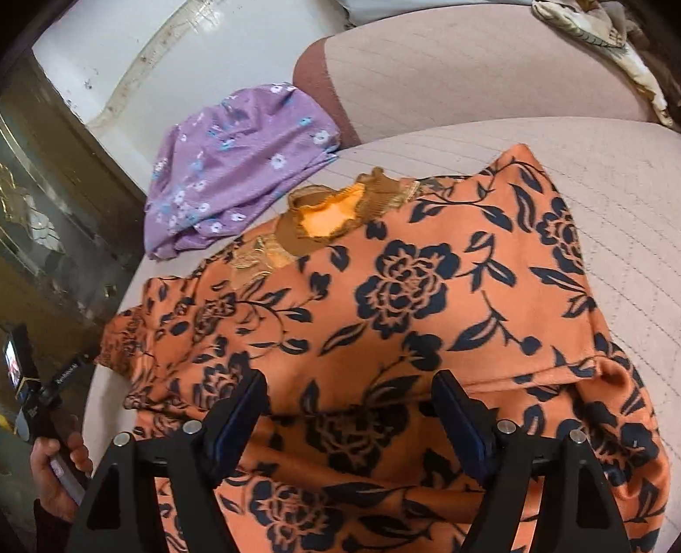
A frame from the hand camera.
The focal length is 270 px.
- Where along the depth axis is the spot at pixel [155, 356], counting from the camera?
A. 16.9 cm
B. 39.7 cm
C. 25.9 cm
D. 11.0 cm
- C
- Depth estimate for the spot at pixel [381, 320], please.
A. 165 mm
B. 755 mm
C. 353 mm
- A
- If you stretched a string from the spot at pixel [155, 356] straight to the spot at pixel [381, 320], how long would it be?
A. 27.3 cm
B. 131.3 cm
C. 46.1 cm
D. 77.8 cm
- A
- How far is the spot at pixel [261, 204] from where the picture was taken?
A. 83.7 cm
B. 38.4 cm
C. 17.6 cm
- B
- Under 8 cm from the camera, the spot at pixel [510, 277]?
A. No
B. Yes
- A
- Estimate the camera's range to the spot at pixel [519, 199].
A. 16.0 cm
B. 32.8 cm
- A
